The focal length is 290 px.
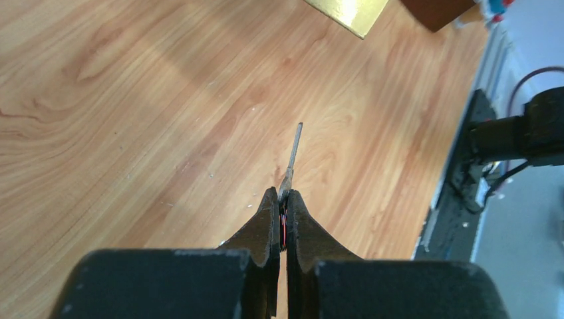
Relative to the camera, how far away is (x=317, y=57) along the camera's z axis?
29.7 centimetres

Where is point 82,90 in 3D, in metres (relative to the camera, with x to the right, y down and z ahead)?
(-0.132, -0.046, 0.183)

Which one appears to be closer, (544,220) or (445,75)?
(445,75)

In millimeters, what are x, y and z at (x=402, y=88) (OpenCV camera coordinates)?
(149, -96, 371)

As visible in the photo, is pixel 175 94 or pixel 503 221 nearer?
pixel 175 94

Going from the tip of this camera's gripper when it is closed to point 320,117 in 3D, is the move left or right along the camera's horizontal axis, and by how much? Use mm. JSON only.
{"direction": "right", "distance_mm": 35}

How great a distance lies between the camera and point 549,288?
0.561 meters

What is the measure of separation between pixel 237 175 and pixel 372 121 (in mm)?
178

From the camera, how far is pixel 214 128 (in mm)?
228

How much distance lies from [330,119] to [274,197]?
0.184m

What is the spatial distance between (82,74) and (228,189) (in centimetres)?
12.5

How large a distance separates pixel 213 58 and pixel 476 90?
451 mm

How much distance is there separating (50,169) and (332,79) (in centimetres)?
25.1

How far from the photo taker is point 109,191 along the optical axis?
0.186 metres

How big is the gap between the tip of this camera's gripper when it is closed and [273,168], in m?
0.106

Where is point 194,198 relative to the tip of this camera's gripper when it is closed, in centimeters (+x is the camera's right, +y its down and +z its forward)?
(-6.8, 1.0, 6.5)

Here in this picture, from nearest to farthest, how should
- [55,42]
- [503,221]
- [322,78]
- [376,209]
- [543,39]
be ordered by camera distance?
[55,42] → [322,78] → [376,209] → [503,221] → [543,39]

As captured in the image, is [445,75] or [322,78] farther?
[445,75]

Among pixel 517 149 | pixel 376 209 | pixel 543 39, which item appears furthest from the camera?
pixel 543 39

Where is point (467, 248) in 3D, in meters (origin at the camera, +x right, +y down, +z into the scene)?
(0.259, 0.124, 0.409)

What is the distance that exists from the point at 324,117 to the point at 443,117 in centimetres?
23.0

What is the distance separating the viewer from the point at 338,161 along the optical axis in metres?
0.297

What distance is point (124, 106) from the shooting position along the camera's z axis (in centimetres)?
19.6

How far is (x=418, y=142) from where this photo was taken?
1.234ft

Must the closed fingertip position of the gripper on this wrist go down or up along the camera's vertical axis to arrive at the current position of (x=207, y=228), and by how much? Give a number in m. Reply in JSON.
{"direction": "down", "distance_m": 0.033}

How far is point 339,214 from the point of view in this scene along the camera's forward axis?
0.290 m

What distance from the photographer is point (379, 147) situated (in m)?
0.333
